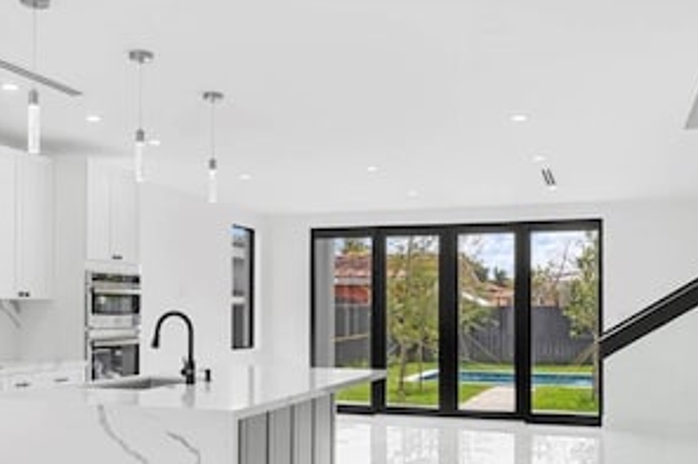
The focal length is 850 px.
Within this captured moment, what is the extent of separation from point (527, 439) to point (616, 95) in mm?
4305

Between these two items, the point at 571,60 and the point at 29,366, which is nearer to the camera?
the point at 571,60

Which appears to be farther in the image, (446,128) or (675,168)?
(675,168)

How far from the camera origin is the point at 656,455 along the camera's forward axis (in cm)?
712

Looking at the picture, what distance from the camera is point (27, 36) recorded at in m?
3.75

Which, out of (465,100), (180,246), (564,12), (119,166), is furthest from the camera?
(180,246)

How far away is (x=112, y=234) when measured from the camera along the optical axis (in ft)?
20.4

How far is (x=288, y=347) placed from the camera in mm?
10066

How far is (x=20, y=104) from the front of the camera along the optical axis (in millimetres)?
5005

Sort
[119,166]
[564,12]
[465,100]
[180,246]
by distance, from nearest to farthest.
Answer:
[564,12] < [465,100] < [119,166] < [180,246]

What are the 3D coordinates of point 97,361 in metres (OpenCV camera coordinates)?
(-1.81, 0.94, 5.97)

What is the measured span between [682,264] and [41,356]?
648cm

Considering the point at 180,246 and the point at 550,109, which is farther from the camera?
the point at 180,246

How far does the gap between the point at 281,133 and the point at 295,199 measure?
10.3 ft

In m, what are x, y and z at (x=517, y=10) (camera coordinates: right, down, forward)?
(0.68, -0.89, 3.58)

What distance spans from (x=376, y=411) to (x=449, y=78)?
5991 mm

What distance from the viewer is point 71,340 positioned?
231 inches

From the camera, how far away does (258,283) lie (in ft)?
33.2

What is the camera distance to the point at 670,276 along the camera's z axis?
9.01 m

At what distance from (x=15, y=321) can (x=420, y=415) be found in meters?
5.17

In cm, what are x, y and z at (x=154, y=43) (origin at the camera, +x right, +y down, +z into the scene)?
(-90, -86, 390)

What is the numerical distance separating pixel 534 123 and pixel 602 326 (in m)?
4.54

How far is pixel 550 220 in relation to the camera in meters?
9.51
